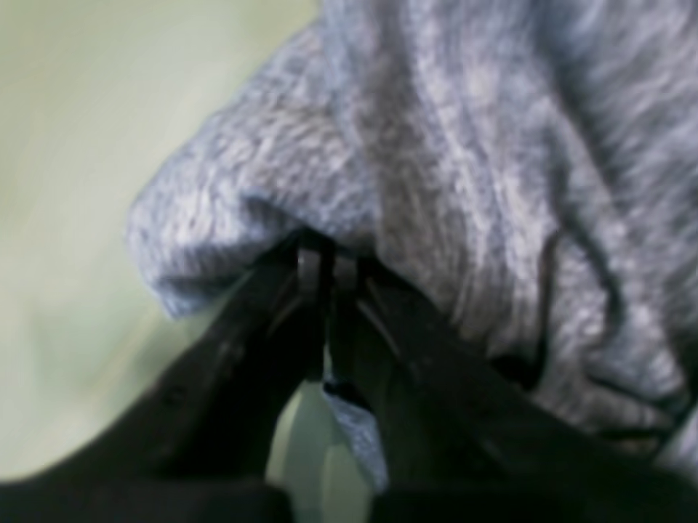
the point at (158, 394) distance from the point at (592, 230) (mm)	116
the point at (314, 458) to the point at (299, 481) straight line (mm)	9
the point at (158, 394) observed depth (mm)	61
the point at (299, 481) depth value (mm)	124
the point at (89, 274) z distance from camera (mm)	129
